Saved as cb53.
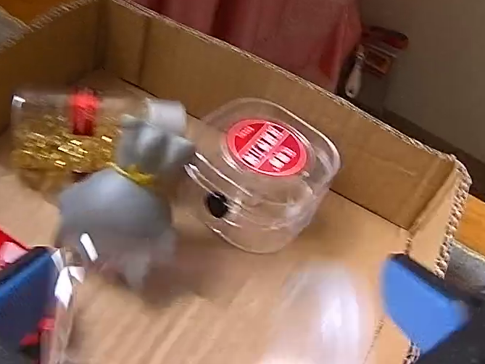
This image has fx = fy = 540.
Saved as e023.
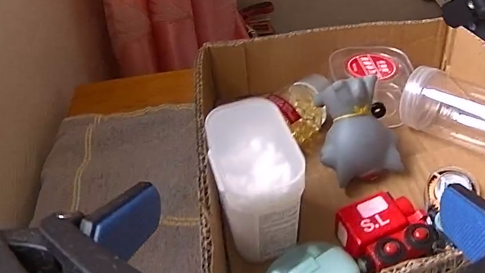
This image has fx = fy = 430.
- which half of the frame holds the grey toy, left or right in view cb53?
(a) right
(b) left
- (b) left
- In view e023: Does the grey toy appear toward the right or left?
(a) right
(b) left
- (a) right
